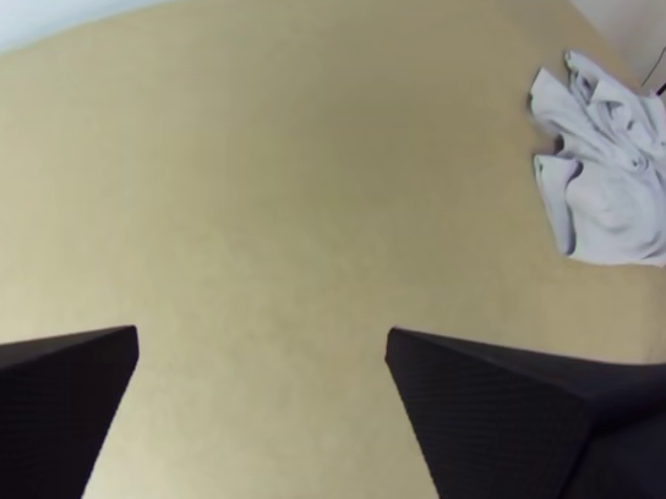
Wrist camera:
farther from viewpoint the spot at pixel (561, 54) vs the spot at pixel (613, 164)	The spot at pixel (561, 54).
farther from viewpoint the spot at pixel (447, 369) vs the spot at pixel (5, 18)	The spot at pixel (5, 18).
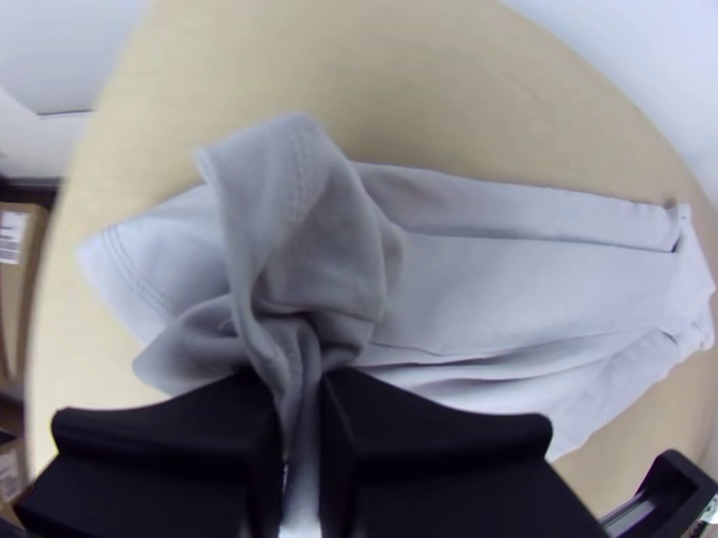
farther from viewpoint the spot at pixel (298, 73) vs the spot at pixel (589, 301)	The spot at pixel (589, 301).
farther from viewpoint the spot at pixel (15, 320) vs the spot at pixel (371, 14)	The spot at pixel (15, 320).
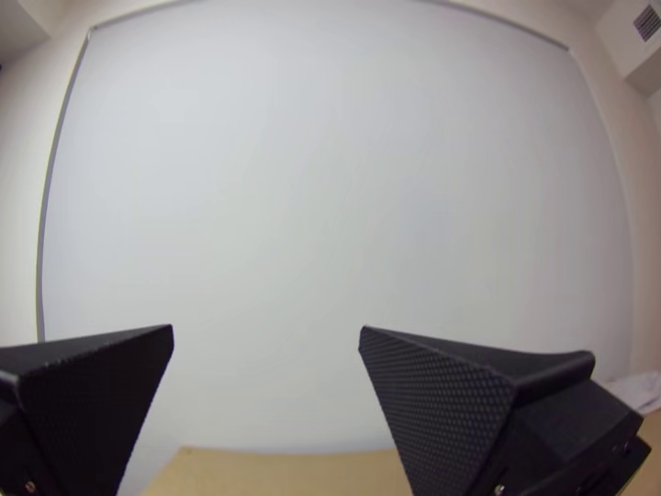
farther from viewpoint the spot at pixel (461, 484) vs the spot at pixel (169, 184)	The spot at pixel (169, 184).
